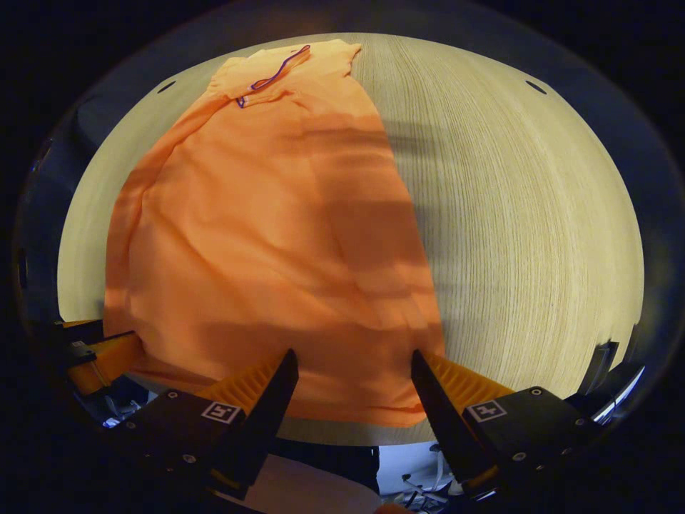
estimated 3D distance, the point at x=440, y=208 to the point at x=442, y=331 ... 9.7 centimetres
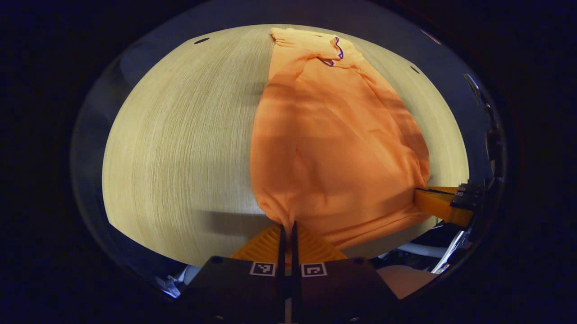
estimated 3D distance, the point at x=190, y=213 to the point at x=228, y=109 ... 15.3 centimetres
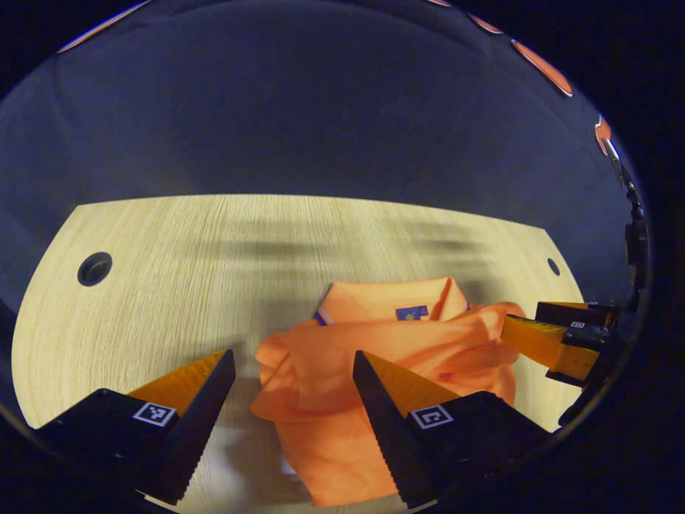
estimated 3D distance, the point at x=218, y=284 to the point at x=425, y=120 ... 33.3 centimetres
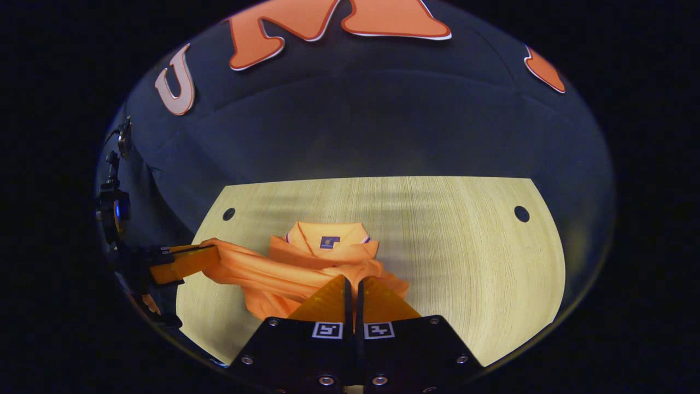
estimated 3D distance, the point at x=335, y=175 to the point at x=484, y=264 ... 44.1 centimetres
